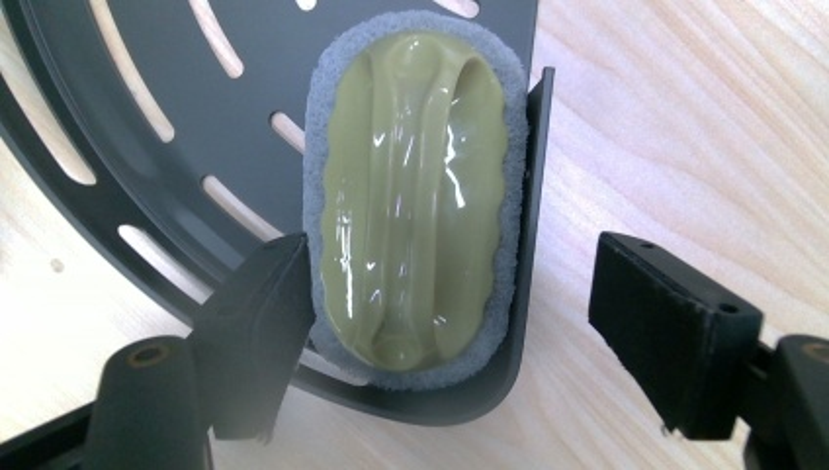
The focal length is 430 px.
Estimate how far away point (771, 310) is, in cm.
17.7
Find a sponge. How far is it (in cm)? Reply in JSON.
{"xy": [450, 371], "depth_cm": 15.9}
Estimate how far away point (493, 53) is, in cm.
14.4
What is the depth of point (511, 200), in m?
0.148
